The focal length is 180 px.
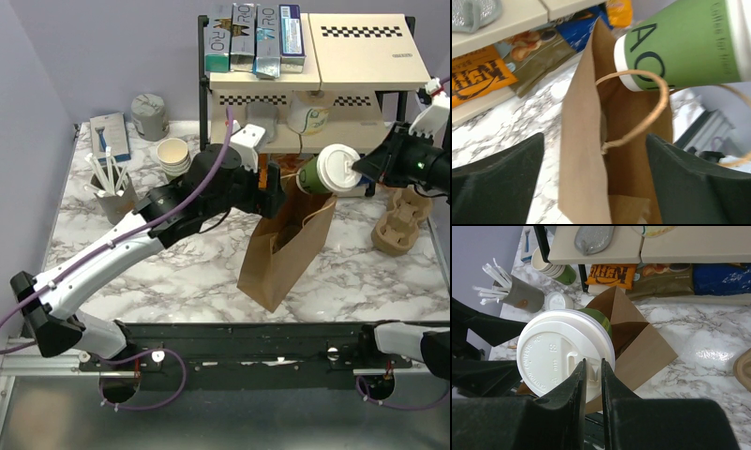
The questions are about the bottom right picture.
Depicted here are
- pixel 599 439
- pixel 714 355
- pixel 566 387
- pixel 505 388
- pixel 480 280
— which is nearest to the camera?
pixel 566 387

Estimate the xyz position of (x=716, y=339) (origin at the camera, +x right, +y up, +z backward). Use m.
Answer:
(0.296, 0.000, -0.474)

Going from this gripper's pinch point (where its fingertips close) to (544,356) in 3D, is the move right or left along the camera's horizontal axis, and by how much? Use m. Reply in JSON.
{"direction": "left", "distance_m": 0.043}

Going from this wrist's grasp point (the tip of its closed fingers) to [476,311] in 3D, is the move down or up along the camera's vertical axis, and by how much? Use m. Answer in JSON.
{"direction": "up", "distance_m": 0.061}

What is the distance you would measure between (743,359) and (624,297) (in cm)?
28.8

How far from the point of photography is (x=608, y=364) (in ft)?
0.429

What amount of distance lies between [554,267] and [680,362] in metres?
0.467

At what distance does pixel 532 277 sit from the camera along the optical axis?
2.623 feet

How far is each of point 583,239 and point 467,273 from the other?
2.034ft

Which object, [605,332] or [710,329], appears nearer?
[605,332]

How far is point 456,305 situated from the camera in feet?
0.840

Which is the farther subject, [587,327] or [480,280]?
[480,280]

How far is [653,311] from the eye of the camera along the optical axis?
55.4 cm

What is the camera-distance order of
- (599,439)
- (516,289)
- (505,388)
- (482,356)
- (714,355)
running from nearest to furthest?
(505,388)
(482,356)
(714,355)
(599,439)
(516,289)

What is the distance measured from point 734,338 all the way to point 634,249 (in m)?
0.338

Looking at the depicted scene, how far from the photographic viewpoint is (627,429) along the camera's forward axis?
32 mm

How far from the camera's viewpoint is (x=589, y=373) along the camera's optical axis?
0.484 feet

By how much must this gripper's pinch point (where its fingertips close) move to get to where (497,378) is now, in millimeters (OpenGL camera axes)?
(-130, -31, -86)

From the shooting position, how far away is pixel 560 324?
141mm

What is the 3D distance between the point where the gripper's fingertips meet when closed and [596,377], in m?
0.011

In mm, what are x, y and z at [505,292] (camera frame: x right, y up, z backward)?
(-358, 171, -669)

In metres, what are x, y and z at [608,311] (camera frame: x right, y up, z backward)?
(0.010, 0.045, -0.303)

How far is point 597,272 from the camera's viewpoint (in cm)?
57.9

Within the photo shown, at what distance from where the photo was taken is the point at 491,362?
8.89 inches

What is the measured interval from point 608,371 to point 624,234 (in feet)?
1.146

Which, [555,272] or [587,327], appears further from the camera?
[555,272]

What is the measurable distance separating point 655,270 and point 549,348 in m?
0.449
